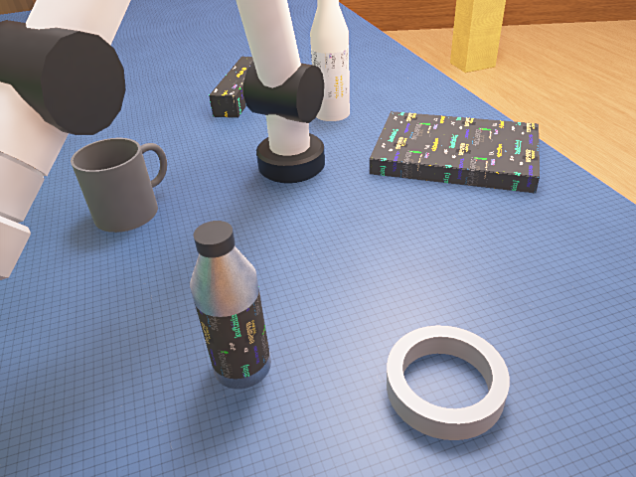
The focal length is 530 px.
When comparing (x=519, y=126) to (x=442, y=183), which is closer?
(x=442, y=183)

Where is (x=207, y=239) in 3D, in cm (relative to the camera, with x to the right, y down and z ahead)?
(-8.3, 0.1, 39.8)

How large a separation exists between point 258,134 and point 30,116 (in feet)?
1.68

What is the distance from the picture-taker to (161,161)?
723 mm

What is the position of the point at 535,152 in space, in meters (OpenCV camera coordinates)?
(0.299, -0.118, 0.732)

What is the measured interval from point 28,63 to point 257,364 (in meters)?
0.29

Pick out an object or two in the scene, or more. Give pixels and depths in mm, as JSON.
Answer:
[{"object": "box", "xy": [231, 91], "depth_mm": 913}, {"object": "book", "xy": [458, 151], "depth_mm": 745}, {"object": "mug", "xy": [119, 186], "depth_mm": 644}]

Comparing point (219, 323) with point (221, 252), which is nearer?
point (221, 252)

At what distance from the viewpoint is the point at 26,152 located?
0.38 m

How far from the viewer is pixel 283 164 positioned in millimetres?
730

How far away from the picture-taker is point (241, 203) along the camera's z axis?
0.72 metres

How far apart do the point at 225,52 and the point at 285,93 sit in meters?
0.60

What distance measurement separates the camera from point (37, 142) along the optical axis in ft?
1.26

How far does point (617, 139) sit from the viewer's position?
2169mm

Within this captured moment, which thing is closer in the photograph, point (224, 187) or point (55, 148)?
point (55, 148)

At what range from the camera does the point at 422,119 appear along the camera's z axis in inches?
32.58

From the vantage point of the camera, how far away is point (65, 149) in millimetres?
867

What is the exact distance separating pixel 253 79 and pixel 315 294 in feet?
0.99
